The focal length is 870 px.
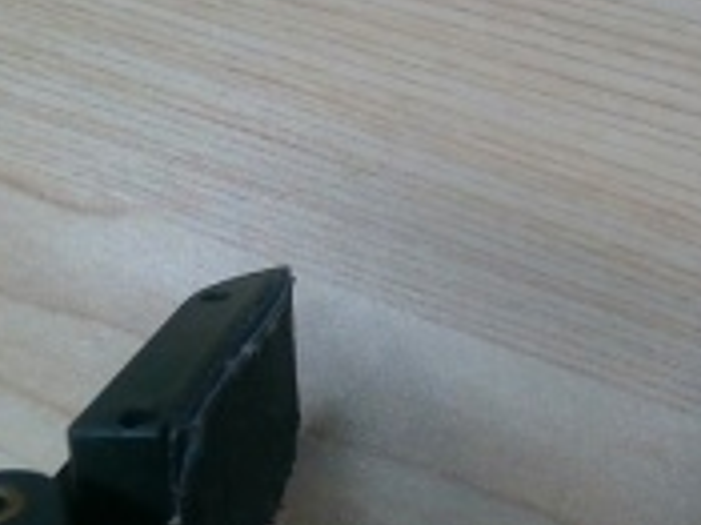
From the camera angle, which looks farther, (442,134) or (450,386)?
(442,134)

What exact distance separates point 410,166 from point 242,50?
36 millimetres

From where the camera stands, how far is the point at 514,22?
13.8 centimetres

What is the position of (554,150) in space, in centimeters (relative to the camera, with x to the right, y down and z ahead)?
(3.0, -1.6, 12.4)

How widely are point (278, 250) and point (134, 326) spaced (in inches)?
0.83

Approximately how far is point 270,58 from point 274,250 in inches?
1.40

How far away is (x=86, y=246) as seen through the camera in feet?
0.411

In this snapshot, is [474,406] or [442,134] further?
[442,134]

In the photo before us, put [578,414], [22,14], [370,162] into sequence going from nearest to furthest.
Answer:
[578,414] → [370,162] → [22,14]

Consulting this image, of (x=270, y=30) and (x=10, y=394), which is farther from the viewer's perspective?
(x=270, y=30)

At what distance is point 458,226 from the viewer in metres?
0.119

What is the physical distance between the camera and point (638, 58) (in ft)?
0.430

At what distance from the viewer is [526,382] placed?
10.6 centimetres

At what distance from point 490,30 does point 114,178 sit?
2.42 inches

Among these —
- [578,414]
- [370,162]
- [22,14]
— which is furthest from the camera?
[22,14]

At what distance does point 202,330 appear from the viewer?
79 mm

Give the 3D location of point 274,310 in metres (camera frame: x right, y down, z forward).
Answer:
(-0.007, 0.005, 0.085)

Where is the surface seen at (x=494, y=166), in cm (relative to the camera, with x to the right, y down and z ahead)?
(2.1, -1.4, 12.4)

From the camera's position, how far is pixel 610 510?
9.6 centimetres

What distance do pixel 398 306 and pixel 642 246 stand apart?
34 mm

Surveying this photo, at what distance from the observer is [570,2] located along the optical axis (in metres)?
0.139

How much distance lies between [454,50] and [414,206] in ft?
0.099

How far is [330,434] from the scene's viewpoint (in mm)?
106
